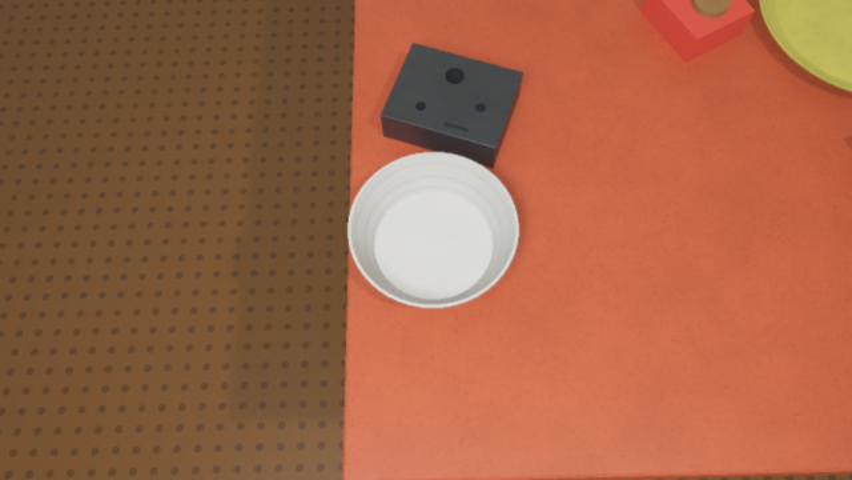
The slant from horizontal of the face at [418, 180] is 64 degrees.
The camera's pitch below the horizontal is 66 degrees.
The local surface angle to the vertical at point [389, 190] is 25 degrees.
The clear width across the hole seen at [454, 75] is 1.8 cm.
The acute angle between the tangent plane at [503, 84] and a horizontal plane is 0 degrees.
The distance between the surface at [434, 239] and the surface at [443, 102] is 12.6 cm.
